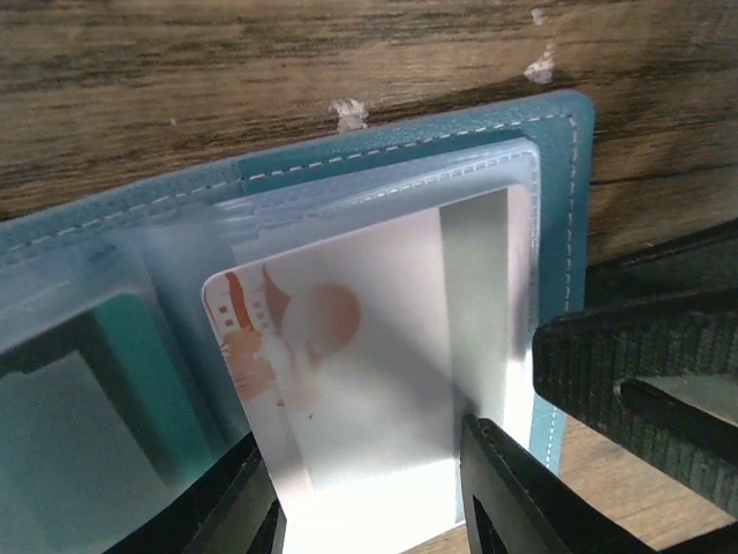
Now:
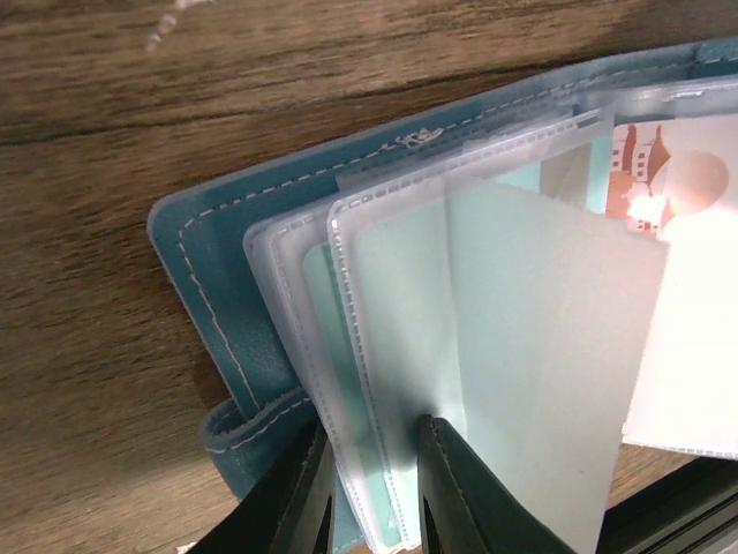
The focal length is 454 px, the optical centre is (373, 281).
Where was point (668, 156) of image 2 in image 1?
moved
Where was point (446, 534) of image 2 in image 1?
on the gripper
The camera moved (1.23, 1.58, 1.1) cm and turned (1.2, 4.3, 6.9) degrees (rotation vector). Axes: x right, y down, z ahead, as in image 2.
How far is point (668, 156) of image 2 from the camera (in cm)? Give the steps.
Same point in image 1: it moved, so can't triangulate
Depth by eye ~ 8.3 cm
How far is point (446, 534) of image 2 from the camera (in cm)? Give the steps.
Same point in image 1: it moves with the camera, so can't triangulate
Depth by eye ~ 7.2 cm
